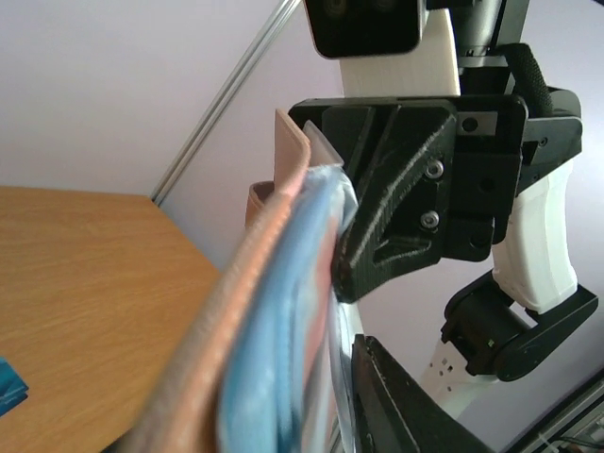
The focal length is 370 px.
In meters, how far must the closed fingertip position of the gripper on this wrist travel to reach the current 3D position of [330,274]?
0.022

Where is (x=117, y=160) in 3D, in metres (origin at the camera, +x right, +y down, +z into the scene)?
(-0.405, -0.140, 0.820)

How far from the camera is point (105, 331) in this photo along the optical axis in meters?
0.542

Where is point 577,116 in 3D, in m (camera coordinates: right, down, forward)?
(0.178, -0.068, 0.234)

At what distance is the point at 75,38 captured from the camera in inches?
22.77

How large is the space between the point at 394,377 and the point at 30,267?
25.08 inches

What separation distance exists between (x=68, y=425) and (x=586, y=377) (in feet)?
2.807

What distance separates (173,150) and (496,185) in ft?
2.959

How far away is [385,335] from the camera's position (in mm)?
817

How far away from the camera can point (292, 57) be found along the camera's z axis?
87.5cm

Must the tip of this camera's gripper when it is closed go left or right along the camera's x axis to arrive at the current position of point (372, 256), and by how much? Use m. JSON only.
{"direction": "right", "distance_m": 0.021}

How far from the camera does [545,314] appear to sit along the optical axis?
0.368 m

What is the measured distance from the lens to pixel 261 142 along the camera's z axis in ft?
2.980

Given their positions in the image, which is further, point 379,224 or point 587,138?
point 587,138

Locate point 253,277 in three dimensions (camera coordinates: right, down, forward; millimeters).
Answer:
(-9, 11, 73)

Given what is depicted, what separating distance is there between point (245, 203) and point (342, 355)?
2.773 ft

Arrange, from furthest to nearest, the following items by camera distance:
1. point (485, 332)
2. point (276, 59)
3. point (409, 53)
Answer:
1. point (276, 59)
2. point (485, 332)
3. point (409, 53)

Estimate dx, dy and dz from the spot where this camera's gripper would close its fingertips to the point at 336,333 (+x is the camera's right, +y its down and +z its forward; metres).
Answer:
(0.009, -0.004, 0.004)

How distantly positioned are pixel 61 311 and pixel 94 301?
0.058 metres

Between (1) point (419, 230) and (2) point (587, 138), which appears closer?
(1) point (419, 230)

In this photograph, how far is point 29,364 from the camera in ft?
1.426

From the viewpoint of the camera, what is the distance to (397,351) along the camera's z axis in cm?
81.0

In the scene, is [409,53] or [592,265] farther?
[592,265]

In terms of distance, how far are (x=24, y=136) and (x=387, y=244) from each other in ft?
2.339

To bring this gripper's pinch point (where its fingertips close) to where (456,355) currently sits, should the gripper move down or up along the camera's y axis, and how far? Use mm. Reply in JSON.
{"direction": "down", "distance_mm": 117}

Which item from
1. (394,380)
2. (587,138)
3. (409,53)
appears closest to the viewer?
(394,380)

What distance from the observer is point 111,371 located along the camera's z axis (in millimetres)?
497
